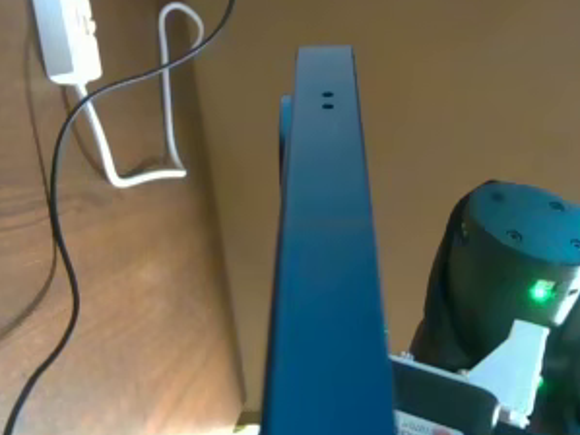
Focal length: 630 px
Comparing how far pixel column 342, row 416 and pixel column 92, row 214 are from the camera, the nearer is pixel column 342, row 416.
The distance of pixel column 206, row 430 from pixel column 342, row 416 is about 0.769 m.
Pixel column 575, row 18 appears at a camera distance of 0.840 m.
Along the camera's viewing axis, pixel column 487, row 47 is 0.861 m out.
The actual distance between pixel column 251, row 162 and pixel column 379, row 152 is close to 0.190 m.
The z-distance from the camera to pixel column 379, row 152 is 0.903 m.
